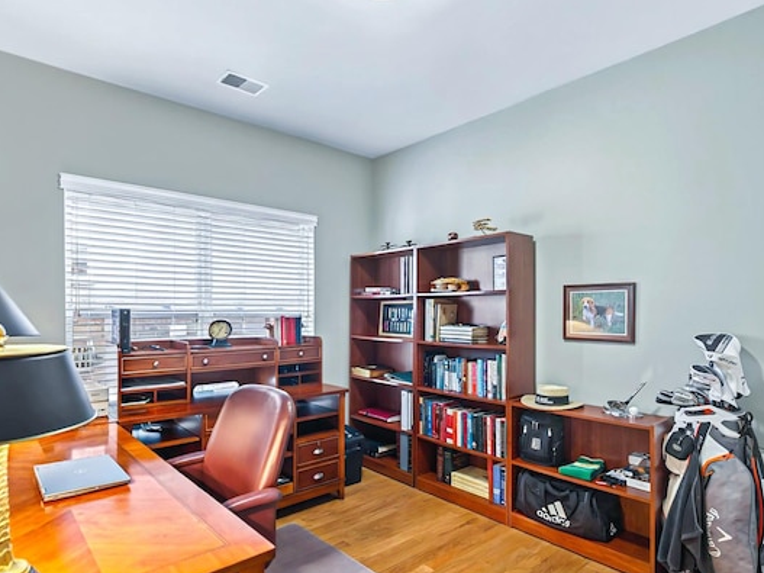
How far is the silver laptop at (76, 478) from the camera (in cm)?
166.1
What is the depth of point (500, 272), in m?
3.28
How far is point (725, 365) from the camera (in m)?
2.23
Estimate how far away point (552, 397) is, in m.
2.86
